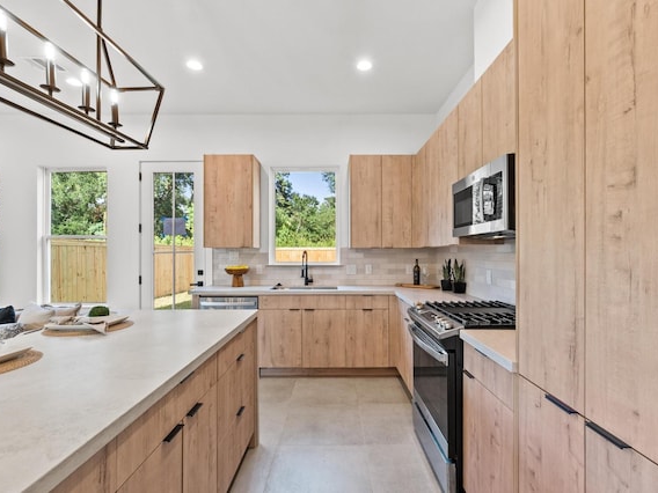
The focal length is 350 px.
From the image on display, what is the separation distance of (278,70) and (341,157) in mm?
1307

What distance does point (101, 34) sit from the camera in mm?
1606

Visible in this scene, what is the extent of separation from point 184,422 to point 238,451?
2.75 ft

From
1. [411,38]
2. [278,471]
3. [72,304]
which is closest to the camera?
[278,471]

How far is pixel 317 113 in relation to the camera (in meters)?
4.28

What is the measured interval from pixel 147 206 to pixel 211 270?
3.59 feet

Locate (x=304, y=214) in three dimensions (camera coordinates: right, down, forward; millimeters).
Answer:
(-304, -393, 4364)

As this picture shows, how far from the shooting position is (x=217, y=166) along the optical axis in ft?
12.8

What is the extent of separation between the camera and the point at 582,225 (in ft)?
3.19

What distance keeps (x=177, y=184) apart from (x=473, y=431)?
402cm

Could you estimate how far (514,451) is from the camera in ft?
4.24

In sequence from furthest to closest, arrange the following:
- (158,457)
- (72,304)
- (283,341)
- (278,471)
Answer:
(72,304), (283,341), (278,471), (158,457)

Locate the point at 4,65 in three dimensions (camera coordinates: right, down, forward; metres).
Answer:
(-1.13, -0.63, 1.26)

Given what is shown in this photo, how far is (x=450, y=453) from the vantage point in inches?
70.0

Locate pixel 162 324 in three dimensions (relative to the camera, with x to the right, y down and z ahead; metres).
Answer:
(-0.92, 0.43, 1.98)

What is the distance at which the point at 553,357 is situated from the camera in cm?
109

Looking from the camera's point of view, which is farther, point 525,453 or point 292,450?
point 292,450

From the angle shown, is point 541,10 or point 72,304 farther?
point 72,304

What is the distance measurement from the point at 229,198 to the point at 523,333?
130 inches

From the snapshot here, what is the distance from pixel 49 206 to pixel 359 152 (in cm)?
387

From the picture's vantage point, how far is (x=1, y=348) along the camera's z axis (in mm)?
1422

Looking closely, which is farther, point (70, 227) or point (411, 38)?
point (70, 227)

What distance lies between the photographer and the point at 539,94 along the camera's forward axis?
1.17 meters
